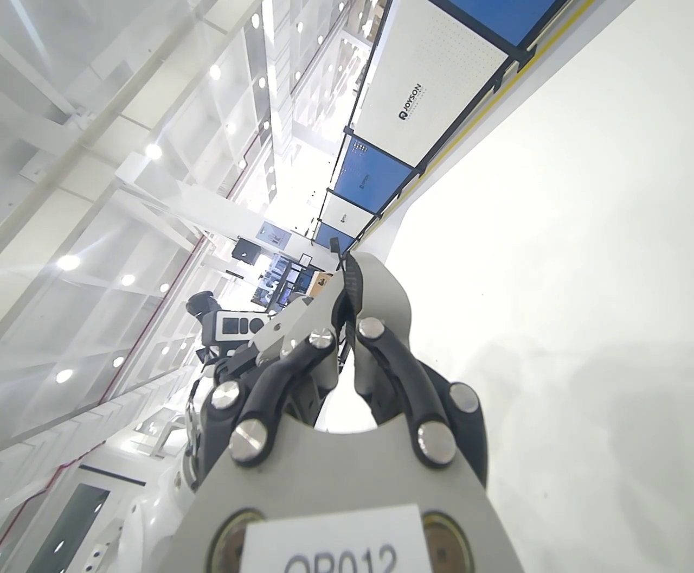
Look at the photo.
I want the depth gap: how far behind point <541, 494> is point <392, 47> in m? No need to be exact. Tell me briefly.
It's 1.9 m deeper.
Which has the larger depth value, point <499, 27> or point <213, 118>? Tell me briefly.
That's point <213, 118>.
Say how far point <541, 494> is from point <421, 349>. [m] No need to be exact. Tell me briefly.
They're about 0.2 m apart.
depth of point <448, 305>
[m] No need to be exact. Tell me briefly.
0.3 m from the camera.
